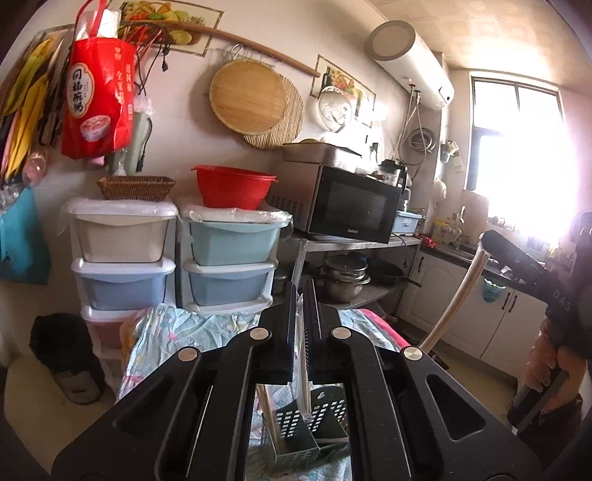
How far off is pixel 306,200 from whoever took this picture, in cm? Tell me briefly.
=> In this image, the depth of pixel 306,200 is roughly 84.4 centimetres.
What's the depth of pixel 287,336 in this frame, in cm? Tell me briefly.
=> In camera coordinates, pixel 287,336 has a depth of 7.7 centimetres.
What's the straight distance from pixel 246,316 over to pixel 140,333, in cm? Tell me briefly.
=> Measured in 3D, the distance from pixel 246,316 to pixel 140,333 is 32.5 centimetres.
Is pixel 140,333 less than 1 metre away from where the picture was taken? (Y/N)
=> Y
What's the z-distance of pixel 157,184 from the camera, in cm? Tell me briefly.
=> Looking through the camera, pixel 157,184 is about 55.6 centimetres away.
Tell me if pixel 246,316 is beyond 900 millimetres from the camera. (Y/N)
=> N
